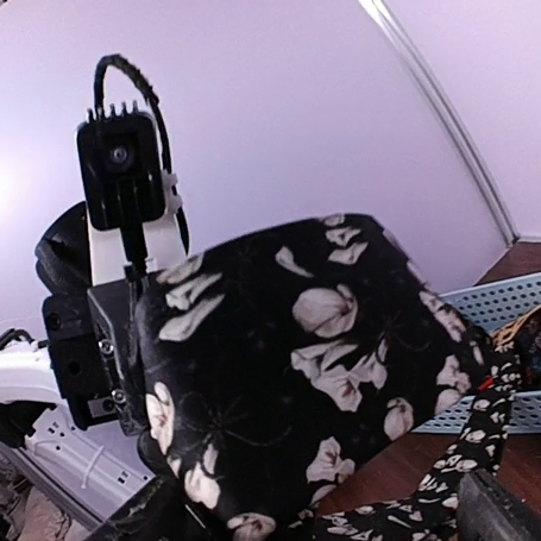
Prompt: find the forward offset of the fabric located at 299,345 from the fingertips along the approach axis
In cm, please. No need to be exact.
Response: About 2 cm, forward only.

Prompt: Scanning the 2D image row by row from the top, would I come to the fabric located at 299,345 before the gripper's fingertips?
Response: Yes.

